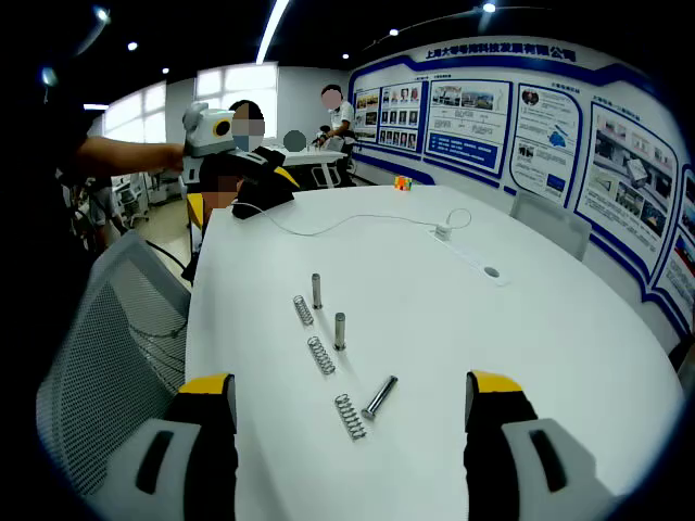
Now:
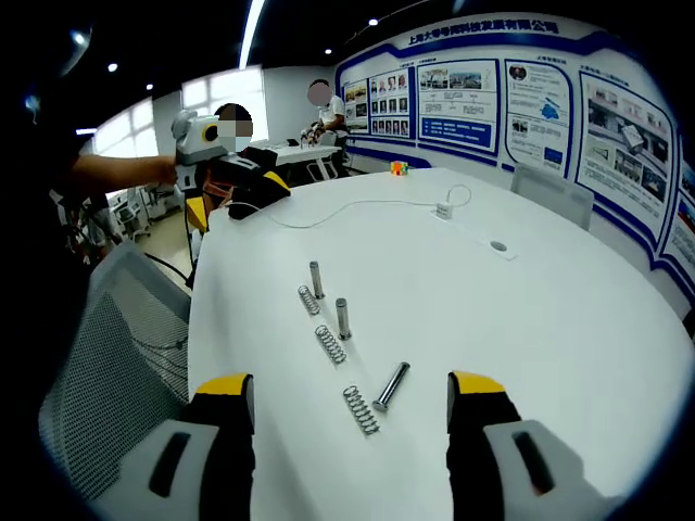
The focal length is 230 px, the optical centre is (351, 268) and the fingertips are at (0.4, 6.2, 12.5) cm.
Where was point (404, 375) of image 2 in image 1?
[392, 387]
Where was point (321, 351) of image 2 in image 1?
[312, 360]
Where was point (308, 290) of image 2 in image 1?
[304, 300]
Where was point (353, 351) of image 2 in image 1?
[346, 362]
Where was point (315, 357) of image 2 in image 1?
[305, 366]
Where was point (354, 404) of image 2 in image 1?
[345, 410]
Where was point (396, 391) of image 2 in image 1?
[384, 401]
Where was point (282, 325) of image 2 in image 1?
[277, 331]
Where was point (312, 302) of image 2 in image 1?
[306, 312]
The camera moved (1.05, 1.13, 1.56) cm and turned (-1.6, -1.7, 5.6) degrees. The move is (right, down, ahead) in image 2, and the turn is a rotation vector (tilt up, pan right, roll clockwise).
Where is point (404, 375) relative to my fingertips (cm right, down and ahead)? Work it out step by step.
Same point in image 1: (392, 387)
Lens distortion: too large to triangulate
Depth ≈ 21.9 cm
Right of the camera ≈ 5.6 cm
Down from the camera ≈ 11.2 cm
Offset = (right, down, depth) - fingertips = (5.6, 11.2, 21.9) - (0.4, 6.2, 12.5) = (5.2, 5.0, 9.4) cm
Would closing now pinch that exact spot? no
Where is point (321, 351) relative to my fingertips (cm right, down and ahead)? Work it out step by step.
Same point in image 1: (312, 360)
Lens distortion: small
With the camera's turn undone = (312, 360) rotated by (1.6, 1.7, -5.6) degrees = (328, 355)
Shift in x = 328 - 321 = 7 px, too small to triangulate
Depth ≈ 25.1 cm
Right of the camera ≈ -3.4 cm
Down from the camera ≈ 9.5 cm
Offset = (right, down, depth) - fingertips = (-3.4, 9.5, 25.1) - (0.4, 6.2, 12.5) = (-3.8, 3.3, 12.6) cm
Would closing now pinch that exact spot? no
